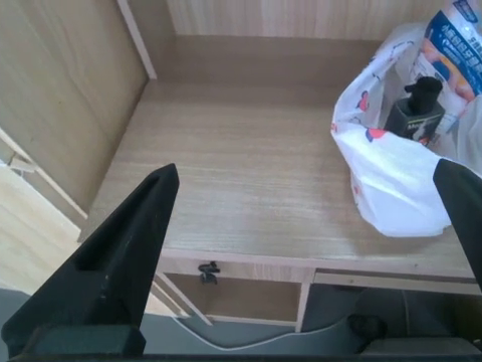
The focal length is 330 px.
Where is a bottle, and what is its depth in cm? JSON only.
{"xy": [418, 111], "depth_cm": 41.0}
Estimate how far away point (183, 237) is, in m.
0.42
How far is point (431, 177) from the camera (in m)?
0.36
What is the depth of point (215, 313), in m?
0.93
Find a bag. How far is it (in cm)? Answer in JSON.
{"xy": [391, 161], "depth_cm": 36.4}
